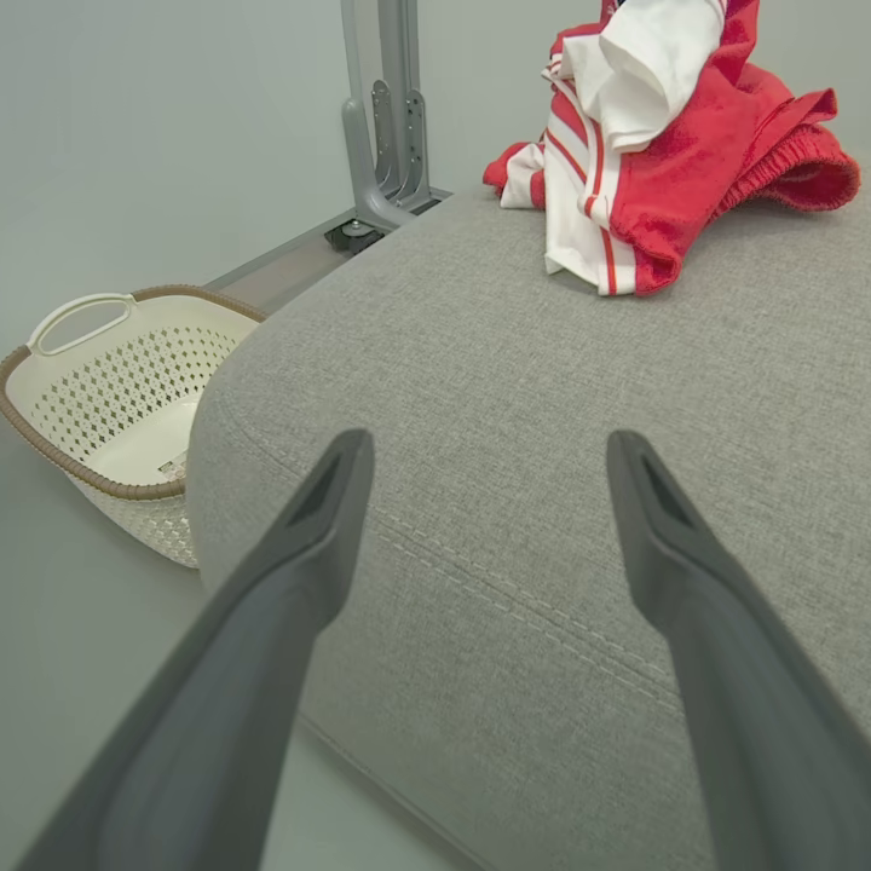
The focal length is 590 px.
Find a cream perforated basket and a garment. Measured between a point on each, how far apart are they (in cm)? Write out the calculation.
Cream perforated basket: pixel (98, 394), depth ≈ 64.1 cm
Garment: pixel (721, 143), depth ≈ 28.2 cm
Gap in the image plane ≈ 53.9 cm
Depth gap = 64.1 - 28.2 = 35.9 cm
Total distance = sqrt(gap in the image plane^2 + depth gap^2) = sqrt(53.9^2 + 35.9^2) = 64.8 cm
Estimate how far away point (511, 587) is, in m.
0.204
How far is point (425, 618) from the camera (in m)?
0.216
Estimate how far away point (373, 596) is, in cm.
22.6
